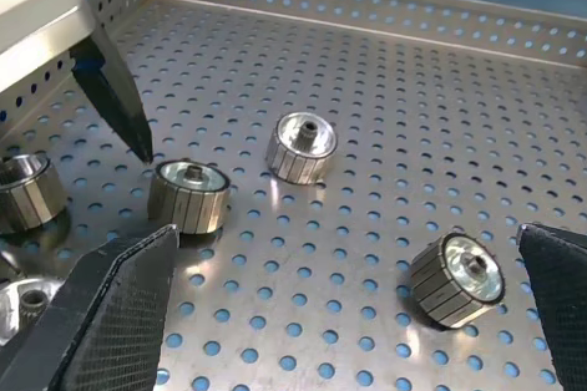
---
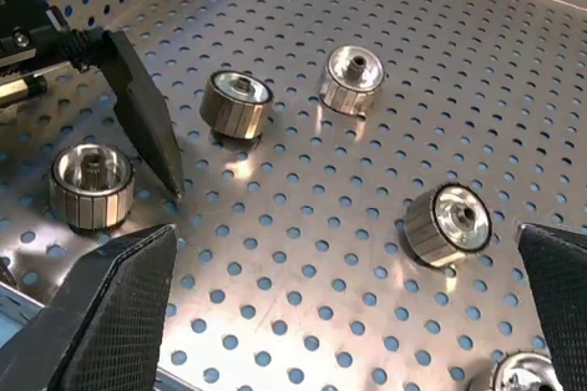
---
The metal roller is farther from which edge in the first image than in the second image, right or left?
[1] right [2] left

[2]

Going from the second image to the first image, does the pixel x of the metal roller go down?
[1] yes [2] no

[2]

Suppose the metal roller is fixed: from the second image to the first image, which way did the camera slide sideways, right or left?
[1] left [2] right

[1]

